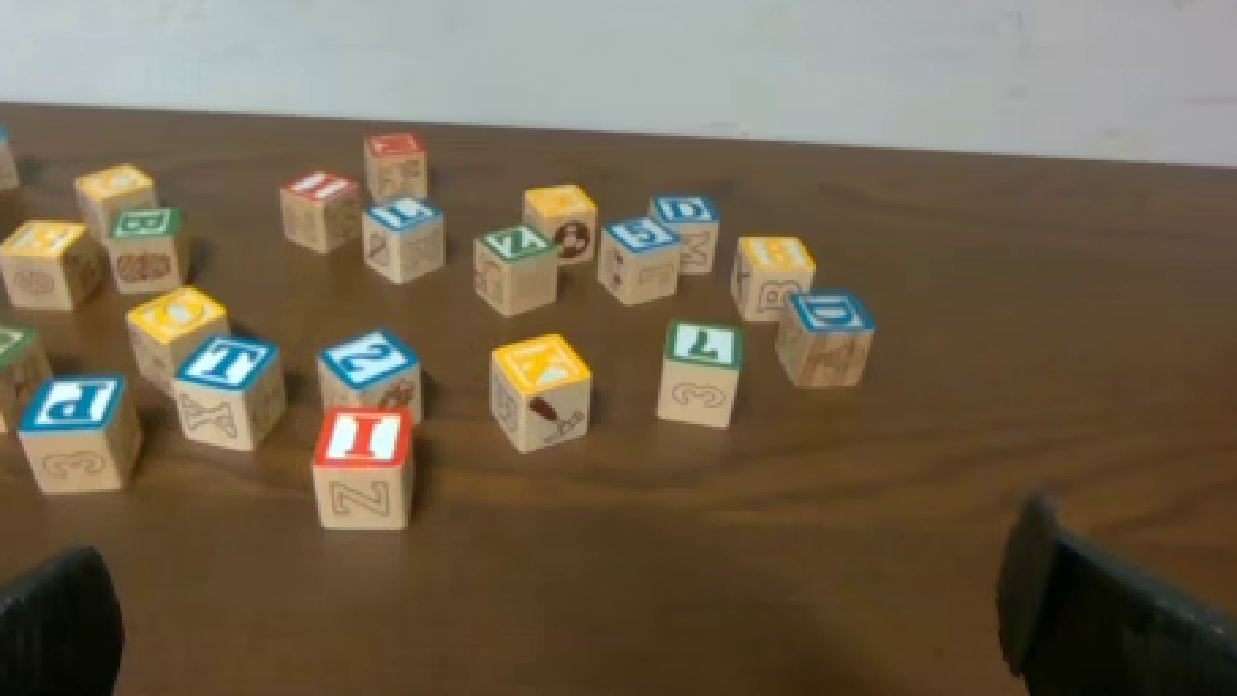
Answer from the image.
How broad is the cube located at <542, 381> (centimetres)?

about 4.0 cm

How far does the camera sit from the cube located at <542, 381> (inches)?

about 13.0 in

